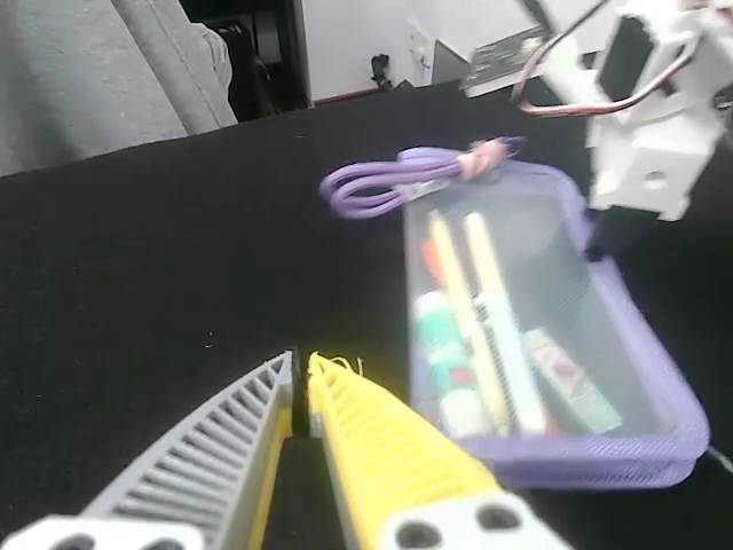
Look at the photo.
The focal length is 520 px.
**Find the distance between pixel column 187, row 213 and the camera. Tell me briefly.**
I'd say 35.9 centimetres.

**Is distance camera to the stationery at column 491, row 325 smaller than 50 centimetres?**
yes

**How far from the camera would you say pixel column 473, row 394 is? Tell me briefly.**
Roughly 23.6 centimetres from the viewpoint.

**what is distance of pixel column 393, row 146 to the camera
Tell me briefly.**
Roughly 40.1 centimetres.

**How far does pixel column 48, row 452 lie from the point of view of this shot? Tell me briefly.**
Approximately 24.5 centimetres.

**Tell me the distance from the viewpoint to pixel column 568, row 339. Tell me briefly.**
Roughly 25.3 centimetres.

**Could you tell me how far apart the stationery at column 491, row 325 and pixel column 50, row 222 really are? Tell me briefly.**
About 30.1 centimetres, straight-line.

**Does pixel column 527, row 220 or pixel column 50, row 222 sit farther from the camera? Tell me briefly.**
It's pixel column 50, row 222.

